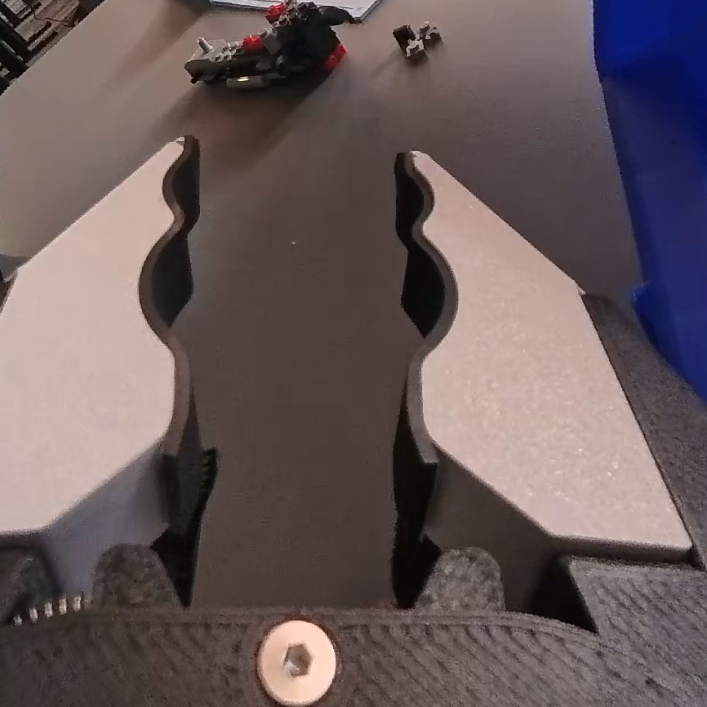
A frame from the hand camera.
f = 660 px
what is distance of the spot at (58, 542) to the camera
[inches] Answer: 2.6 inches
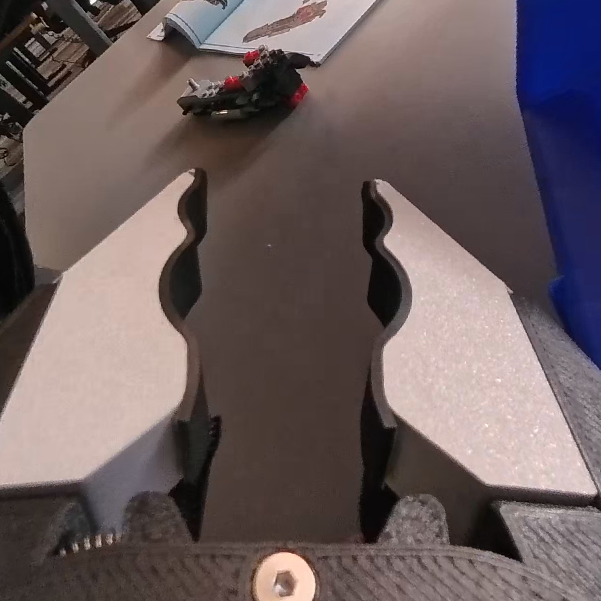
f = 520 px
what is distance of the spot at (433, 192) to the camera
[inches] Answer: 8.5 inches
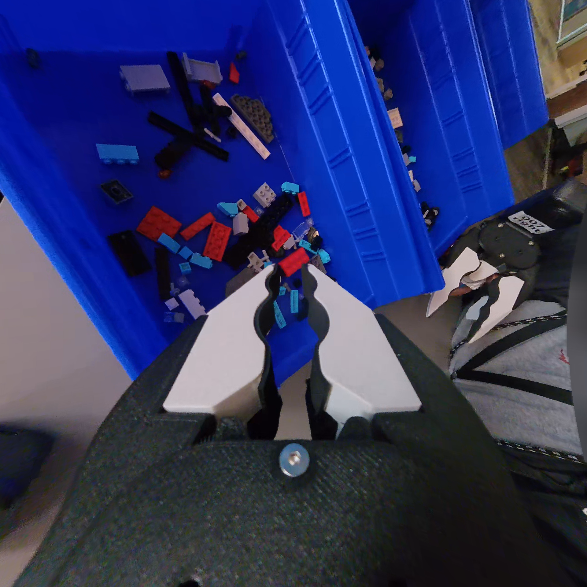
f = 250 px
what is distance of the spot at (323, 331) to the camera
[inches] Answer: 3.9 inches
